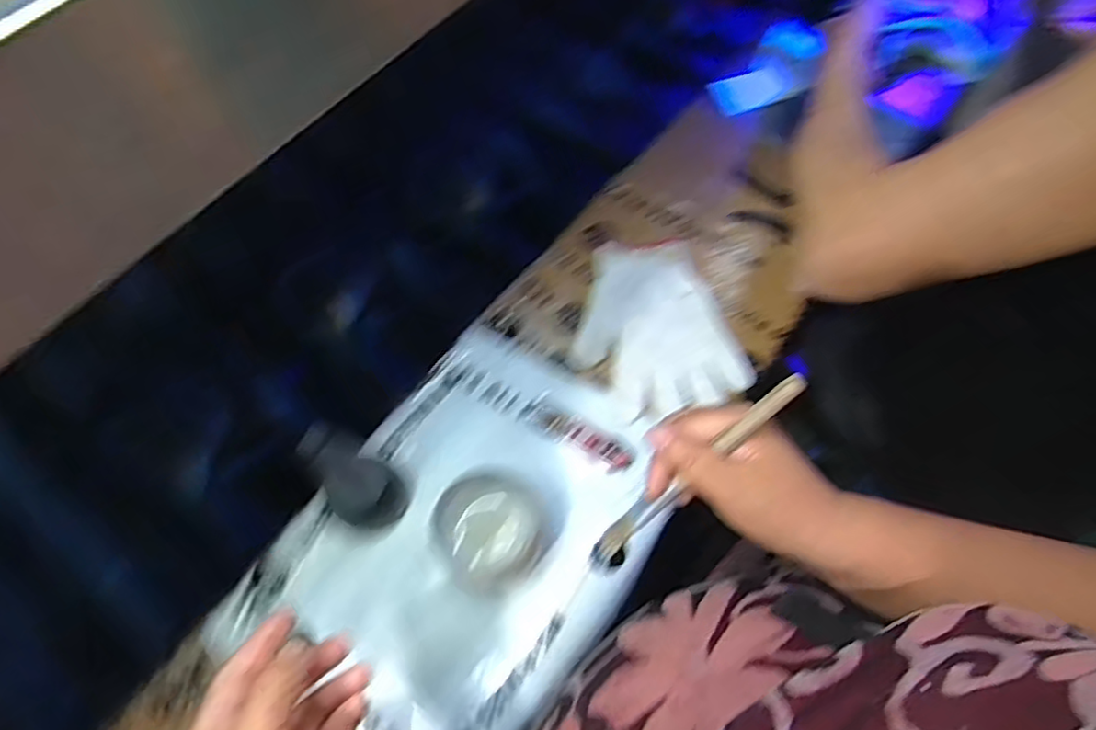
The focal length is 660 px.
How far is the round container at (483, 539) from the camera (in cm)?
51.9
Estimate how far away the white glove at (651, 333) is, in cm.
63.0
